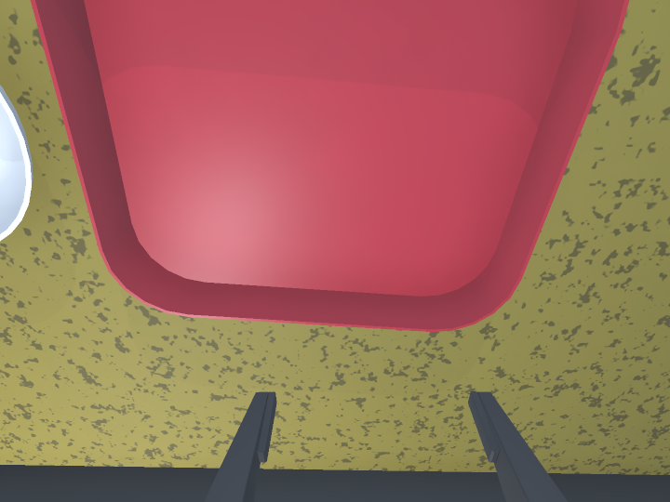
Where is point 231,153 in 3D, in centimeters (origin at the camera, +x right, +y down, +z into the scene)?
(-6.7, -6.3, 24.3)

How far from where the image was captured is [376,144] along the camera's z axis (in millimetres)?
240

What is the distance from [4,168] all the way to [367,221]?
243 mm

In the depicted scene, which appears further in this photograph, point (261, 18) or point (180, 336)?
point (180, 336)

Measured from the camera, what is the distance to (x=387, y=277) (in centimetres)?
29.2

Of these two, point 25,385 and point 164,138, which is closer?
point 164,138

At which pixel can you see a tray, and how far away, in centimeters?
(324, 148), 24.2 centimeters

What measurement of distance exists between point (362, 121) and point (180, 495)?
42.4cm

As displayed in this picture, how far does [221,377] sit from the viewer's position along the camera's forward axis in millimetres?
354

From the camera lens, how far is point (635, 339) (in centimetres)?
32.9

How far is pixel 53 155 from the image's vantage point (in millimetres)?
247

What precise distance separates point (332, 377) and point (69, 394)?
0.846 feet

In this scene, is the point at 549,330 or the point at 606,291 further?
the point at 549,330

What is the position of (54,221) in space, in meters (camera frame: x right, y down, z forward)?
(-0.203, -0.021, 0.272)

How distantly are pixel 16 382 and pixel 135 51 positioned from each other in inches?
13.27

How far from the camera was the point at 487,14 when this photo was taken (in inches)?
8.06

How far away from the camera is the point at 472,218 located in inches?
10.51

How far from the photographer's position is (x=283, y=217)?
0.266m
